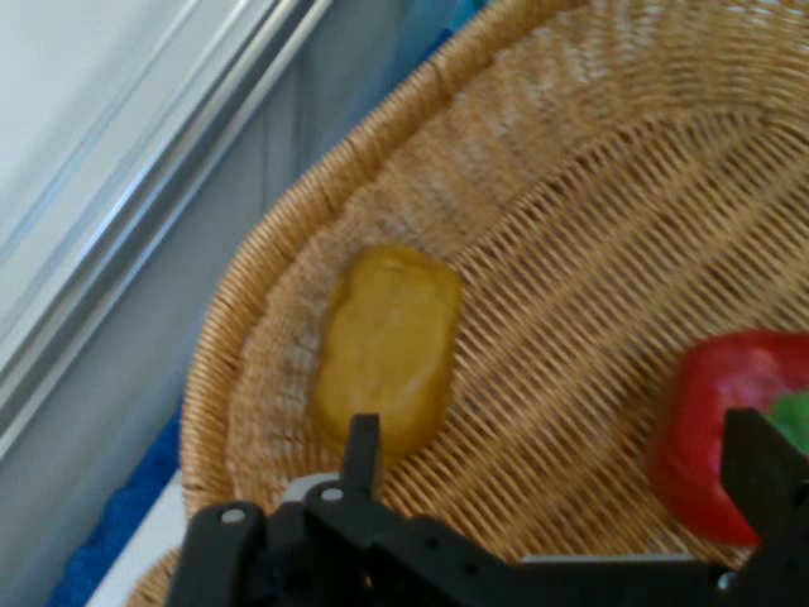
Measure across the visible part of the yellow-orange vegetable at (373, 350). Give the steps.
Real size ≈ 5.1 cm
Edges: (322, 341), (452, 365)
Size in the image = √((452 − 322)² + (365 − 341)²) = 132 px
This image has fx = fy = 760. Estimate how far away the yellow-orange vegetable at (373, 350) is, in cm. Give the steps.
Distance = focal length × real size ÷ size in the image = 760 × 5.1 ÷ 132 = 29.4 cm
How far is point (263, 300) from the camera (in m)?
0.310
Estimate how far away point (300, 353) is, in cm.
33.2
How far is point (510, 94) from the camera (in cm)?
33.5
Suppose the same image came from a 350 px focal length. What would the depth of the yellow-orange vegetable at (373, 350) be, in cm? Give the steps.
Distance = focal length × real size ÷ size in the image = 350 × 5.1 ÷ 132 = 13.5 cm
